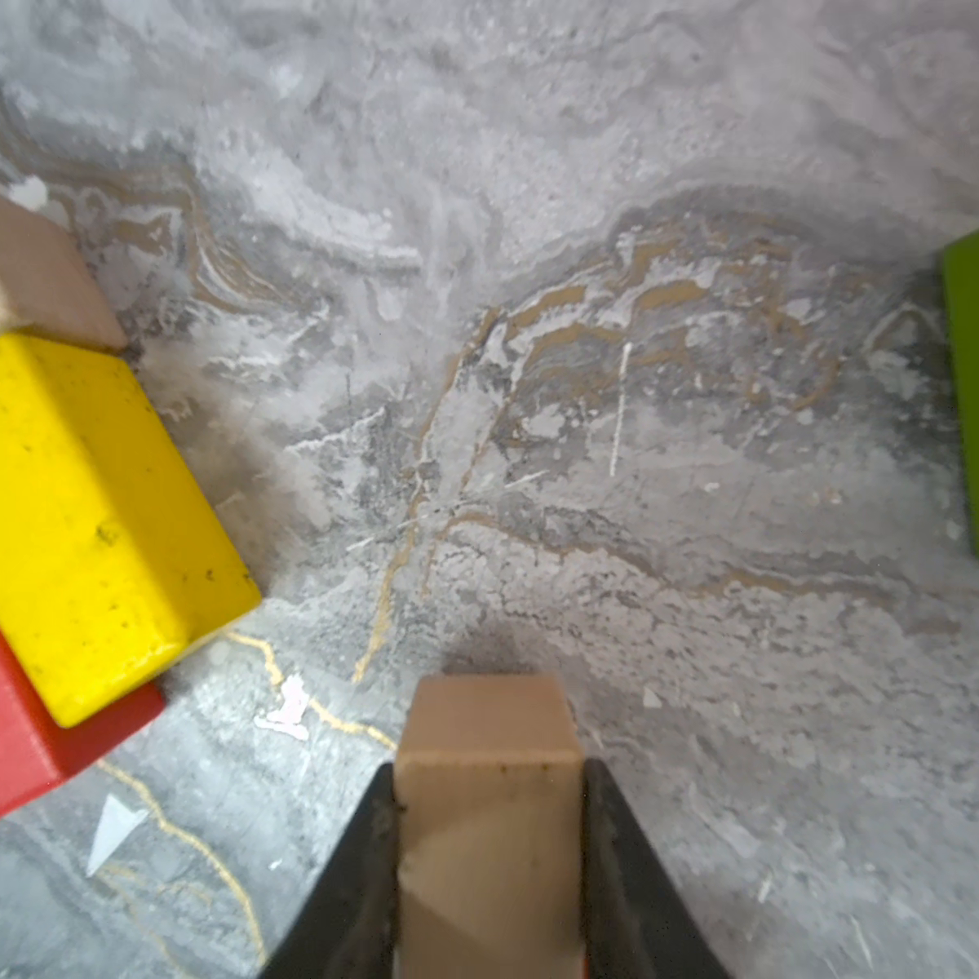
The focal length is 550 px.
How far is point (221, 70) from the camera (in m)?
0.114
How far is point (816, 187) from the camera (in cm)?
11.0
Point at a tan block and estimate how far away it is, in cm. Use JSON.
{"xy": [490, 756], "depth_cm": 7.8}
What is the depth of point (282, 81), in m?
0.114
